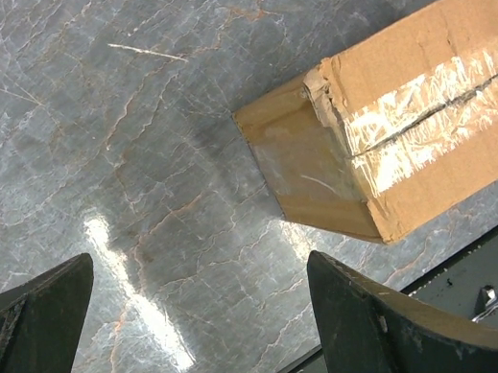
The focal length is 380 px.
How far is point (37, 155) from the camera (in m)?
0.313
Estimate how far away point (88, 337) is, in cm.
32.8
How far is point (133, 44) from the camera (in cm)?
32.0
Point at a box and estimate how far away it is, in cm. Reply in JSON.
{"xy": [386, 135], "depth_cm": 21.2}
